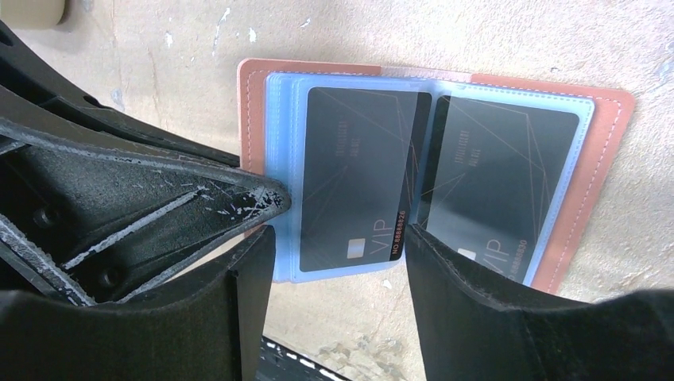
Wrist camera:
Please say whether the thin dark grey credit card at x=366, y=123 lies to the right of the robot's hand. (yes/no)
yes
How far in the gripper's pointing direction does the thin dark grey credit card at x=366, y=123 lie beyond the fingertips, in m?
Around 0.030 m to go.
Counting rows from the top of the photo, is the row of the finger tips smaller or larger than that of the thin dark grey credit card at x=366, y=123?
The row number is larger for the finger tips.
